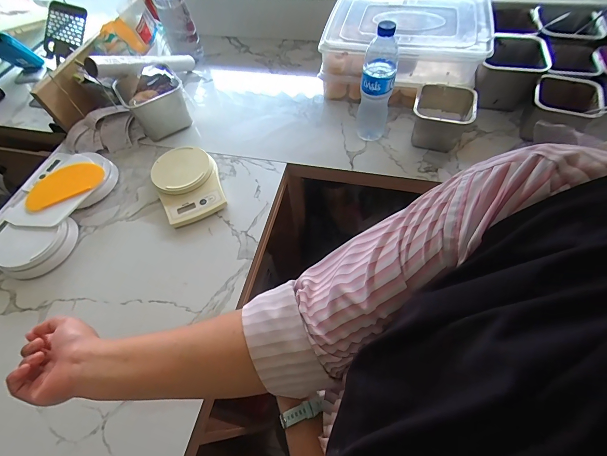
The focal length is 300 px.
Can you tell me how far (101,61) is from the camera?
2.136 feet

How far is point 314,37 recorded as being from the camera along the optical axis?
3.256 feet

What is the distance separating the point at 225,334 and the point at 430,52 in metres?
0.680

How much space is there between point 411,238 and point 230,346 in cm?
19.8

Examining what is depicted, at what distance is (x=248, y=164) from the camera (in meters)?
0.691

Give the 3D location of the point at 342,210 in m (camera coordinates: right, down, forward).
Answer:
(0.132, -0.059, 1.011)

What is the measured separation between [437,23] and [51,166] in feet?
3.156

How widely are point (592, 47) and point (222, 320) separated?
97.4cm

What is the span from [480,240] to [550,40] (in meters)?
0.784

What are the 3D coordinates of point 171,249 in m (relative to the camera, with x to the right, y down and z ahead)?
(-0.255, 0.041, 0.581)

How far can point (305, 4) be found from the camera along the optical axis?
0.851 metres

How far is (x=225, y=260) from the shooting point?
56.7cm

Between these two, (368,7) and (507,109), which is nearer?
(507,109)

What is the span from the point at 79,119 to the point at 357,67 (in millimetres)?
702

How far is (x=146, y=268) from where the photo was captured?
568mm

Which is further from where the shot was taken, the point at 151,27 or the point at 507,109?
the point at 151,27

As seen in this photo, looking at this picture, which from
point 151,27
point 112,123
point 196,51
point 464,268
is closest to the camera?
point 464,268

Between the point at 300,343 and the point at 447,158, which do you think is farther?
the point at 447,158

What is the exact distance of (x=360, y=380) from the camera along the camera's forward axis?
23.3 centimetres

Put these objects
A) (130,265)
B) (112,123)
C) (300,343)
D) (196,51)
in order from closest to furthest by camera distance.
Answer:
(300,343)
(130,265)
(112,123)
(196,51)

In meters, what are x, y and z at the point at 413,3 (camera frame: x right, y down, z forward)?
(0.281, -0.571, 0.764)

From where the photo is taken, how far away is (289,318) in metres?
0.296

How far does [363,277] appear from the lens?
0.835 ft
